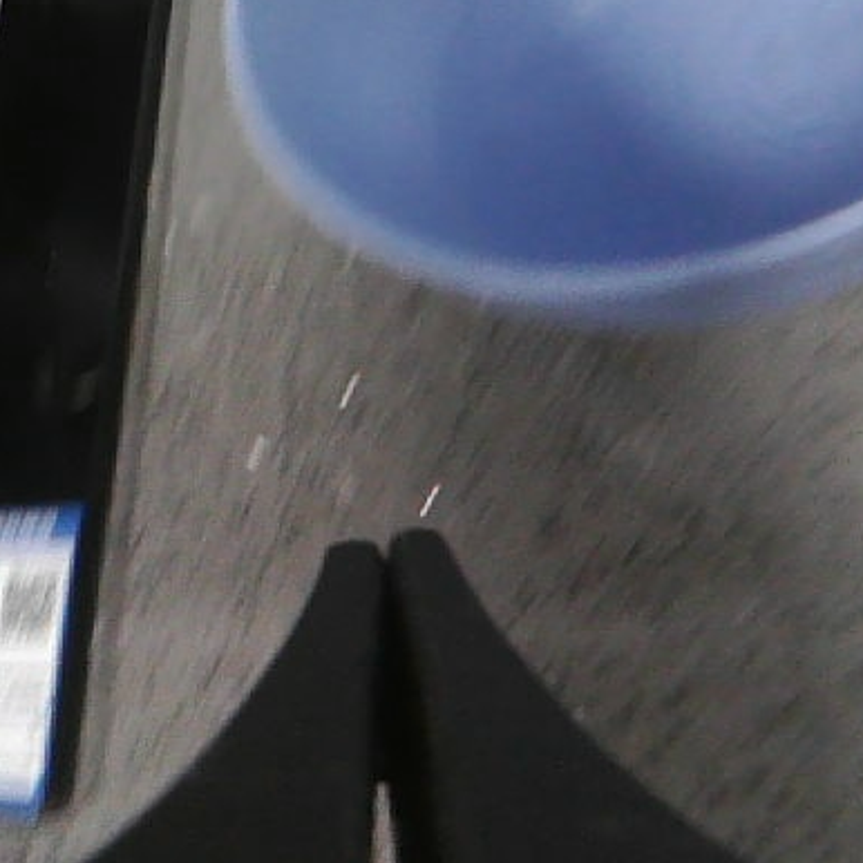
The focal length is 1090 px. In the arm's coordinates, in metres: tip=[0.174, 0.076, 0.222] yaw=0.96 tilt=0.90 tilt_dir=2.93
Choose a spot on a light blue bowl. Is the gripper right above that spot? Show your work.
Light blue bowl: at (651, 54)
Going straight down, the gripper lands at: (645, 702)
Gap right in the image ≈ 0.022 m
Gap up in the image ≈ 0.131 m
Image right, in the arm's axes = (cos(yaw), sin(yaw)) = (cos(0.96), sin(0.96)) = (0.574, 0.819)
Image up, in the arm's axes = (-sin(yaw), cos(yaw)) = (-0.819, 0.574)
Move = gap right * image right + gap up * image up = 0.022 * (0.574, 0.819) + 0.131 * (-0.819, 0.574) = (-0.095, 0.093) m
Target = tip + move = (0.174, 0.076) + (-0.095, 0.093) = (0.079, 0.169) m
Length of the move = sqrt((-0.095)^2 + 0.093^2) = 0.133 m
Lined up (within 0.02 m)? 0.133 >= 0.02, so no
